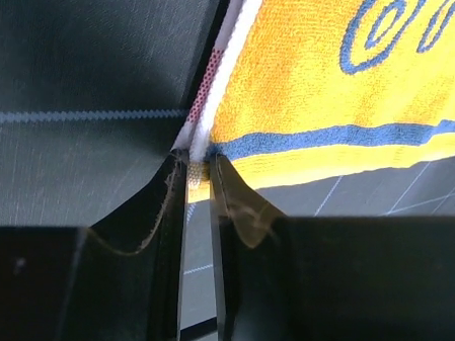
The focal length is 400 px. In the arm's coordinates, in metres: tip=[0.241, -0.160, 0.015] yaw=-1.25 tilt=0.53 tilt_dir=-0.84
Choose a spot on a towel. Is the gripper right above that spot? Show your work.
Towel: at (375, 46)
Spot straight below the gripper: (197, 162)
Gap right in the image ≈ 0.079 m
Gap up in the image ≈ 0.031 m
Image right, in the arm's axes = (cos(yaw), sin(yaw)) = (cos(-1.25), sin(-1.25)) = (0.315, -0.949)
Image up, in the arm's axes = (-sin(yaw), cos(yaw)) = (0.949, 0.315)
Move = gap right * image right + gap up * image up = 0.079 * (0.315, -0.949) + 0.031 * (0.949, 0.315) = (0.054, -0.065) m
Goal = tip + move = (0.241, -0.160) + (0.054, -0.065) = (0.295, -0.225) m
Distance to move = sqrt(0.054^2 + (-0.065)^2) = 0.085 m
Lined up (within 0.02 m)? 0.085 >= 0.02, so no
